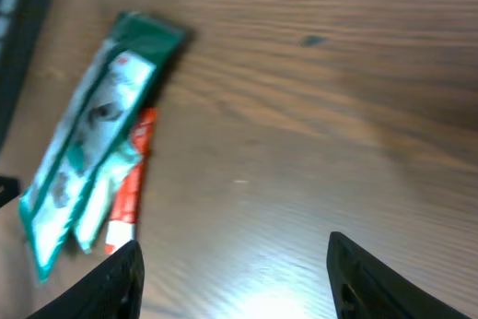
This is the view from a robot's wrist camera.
Q: which way from the red packet seen at (124,210) are the jaws in the image, right or left?
A: Right
Q: right or left: which way should the teal packet seen at (141,43) be moved, in this photo, to come into line with the gripper?
A: Right
Q: Vertically in the image, from the teal packet seen at (141,43) to the red packet seen at (124,210): up or down?
A: Down
Q: If the gripper moves 7.5cm straight forward, do its fingertips undershoot the position level with the red packet seen at (124,210)?
A: Yep
